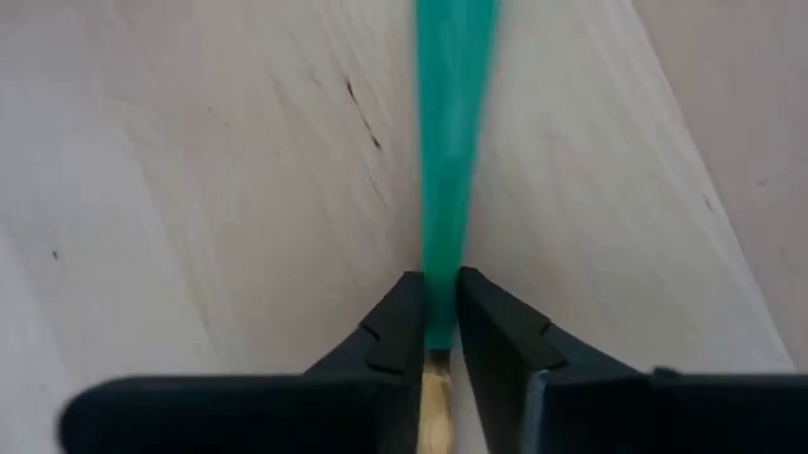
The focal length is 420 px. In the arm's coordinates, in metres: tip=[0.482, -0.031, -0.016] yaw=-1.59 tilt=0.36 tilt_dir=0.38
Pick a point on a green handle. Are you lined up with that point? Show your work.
Green handle: pixel (445, 227)
Spot straight below the gripper: (442, 297)
Gap right in the picture ≈ 0.002 m
Gap up in the picture ≈ 0.019 m
Picture right, in the arm's axes = (cos(yaw), sin(yaw)) = (cos(-1.59), sin(-1.59)) = (-0.019, -1.000)
Picture up, in the arm's axes = (-sin(yaw), cos(yaw)) = (1.000, -0.019)
Move = gap right × picture right + gap up × picture up = 0.002 × (-0.019, -1.000) + 0.019 × (1.000, -0.019) = (0.019, -0.002) m
Target = tip + move = (0.482, -0.031) + (0.019, -0.002) = (0.501, -0.033) m
Length of the move = √(0.019² + (-0.002)²) = 0.019 m
Lined up (within 0.02 m)? 0.019 < 0.02, so yes
